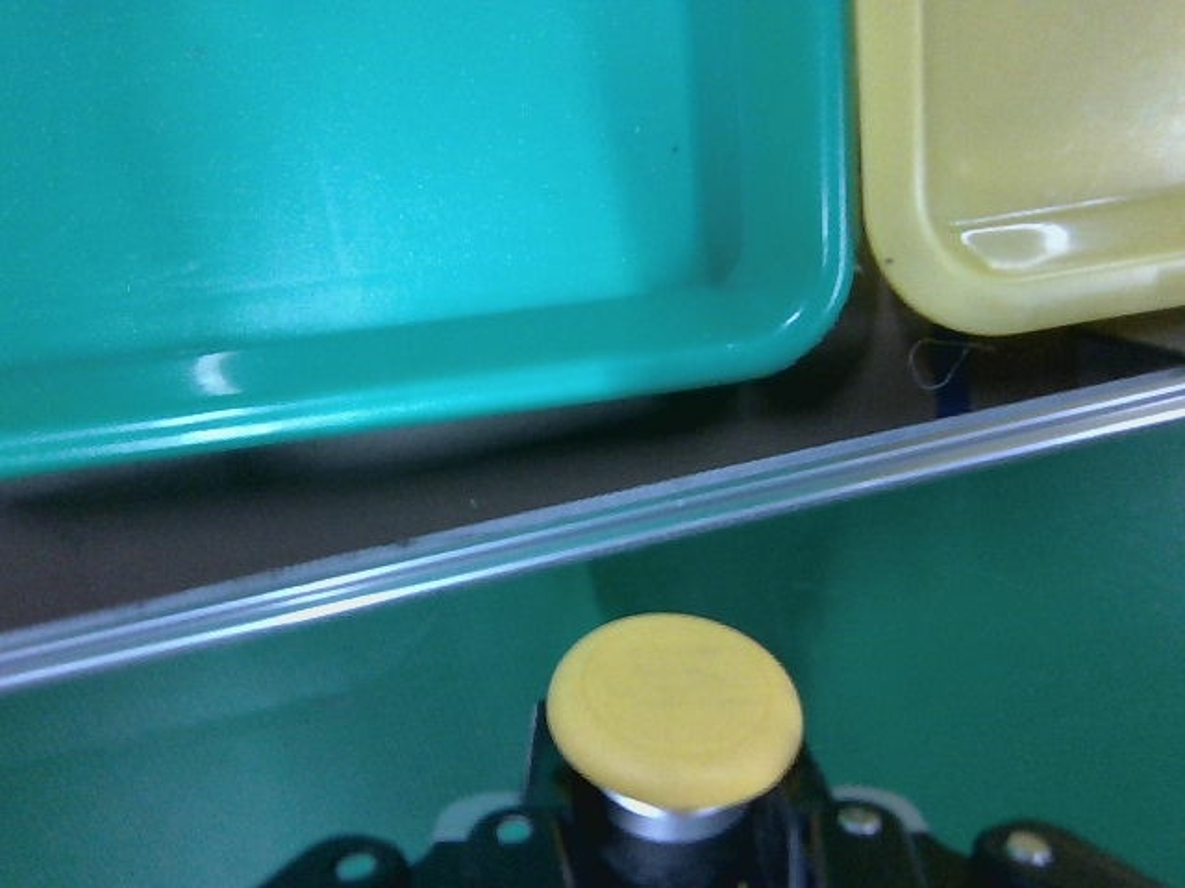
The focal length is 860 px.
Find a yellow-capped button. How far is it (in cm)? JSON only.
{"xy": [673, 711], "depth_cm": 12.6}
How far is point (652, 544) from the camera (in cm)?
17.7
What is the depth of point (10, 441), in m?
0.198
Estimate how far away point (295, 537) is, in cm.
24.1
